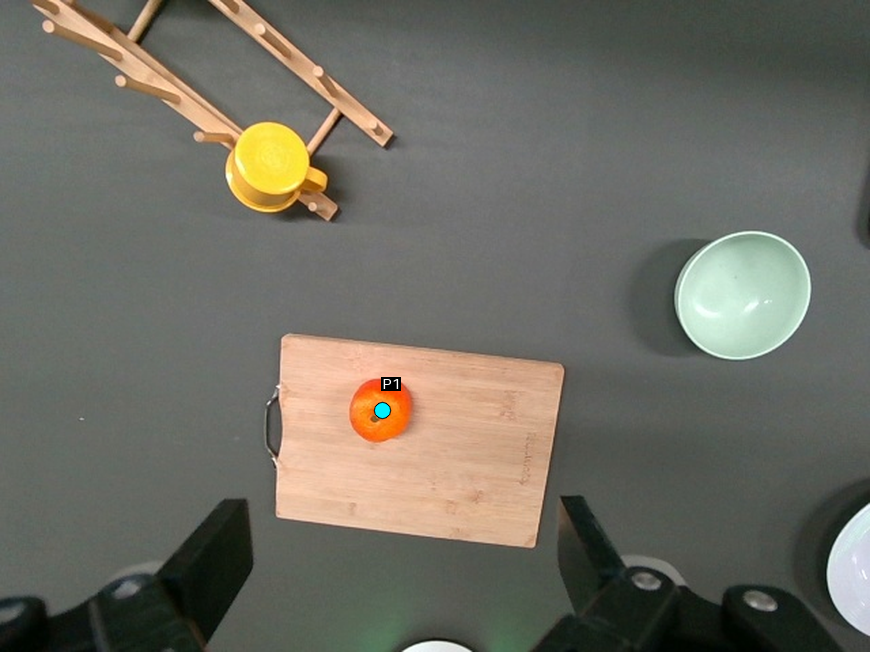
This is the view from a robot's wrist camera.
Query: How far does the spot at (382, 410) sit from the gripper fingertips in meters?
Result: 0.41
